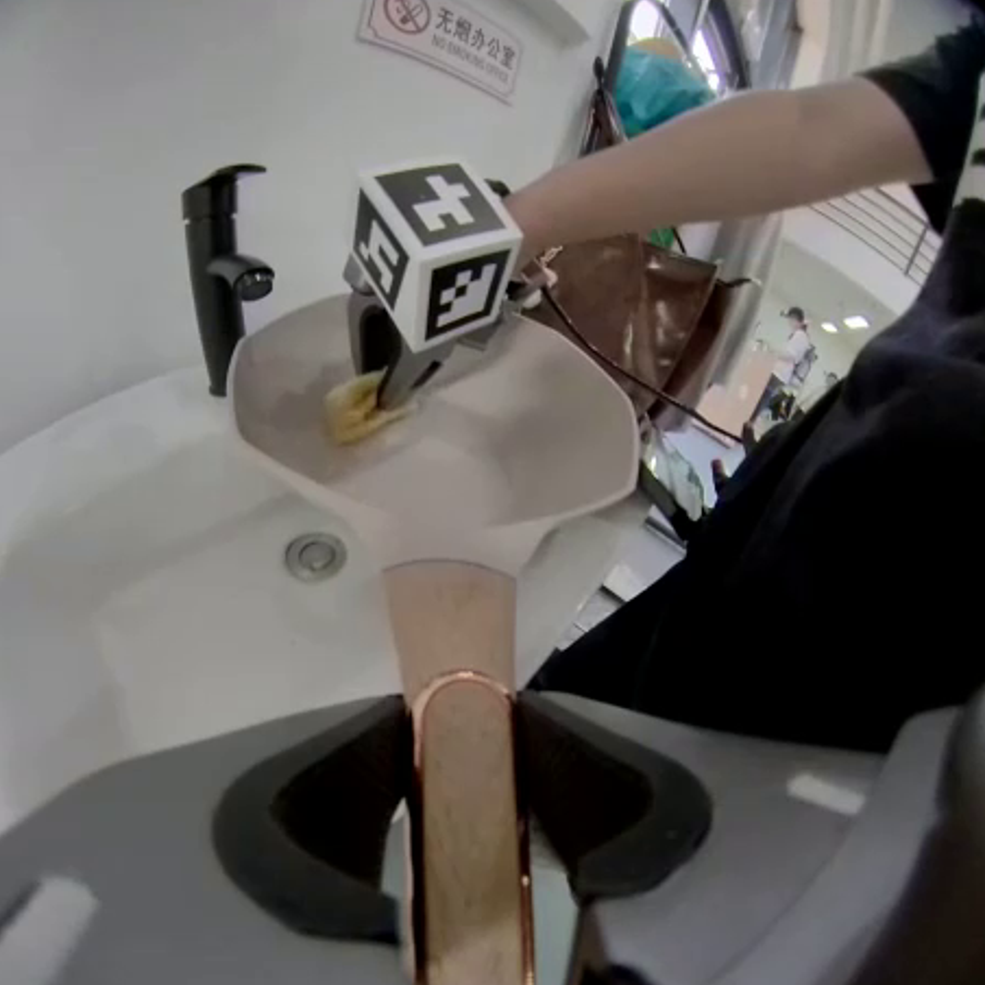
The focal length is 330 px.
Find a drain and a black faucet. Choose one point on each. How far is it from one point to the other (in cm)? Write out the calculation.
Drain: pixel (312, 556), depth ~ 28.4 cm
Black faucet: pixel (221, 299), depth ~ 19.5 cm
Gap in the image plane ~ 21.4 cm
Depth gap = 28.4 - 19.5 = 8.9 cm
Straight-line distance = sqrt(gap in the image plane**2 + depth gap**2) = sqrt(21.4**2 + 8.9**2) = 23.2 cm
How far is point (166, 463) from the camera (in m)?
0.221
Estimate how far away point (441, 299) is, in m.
0.151
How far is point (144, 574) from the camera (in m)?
0.213
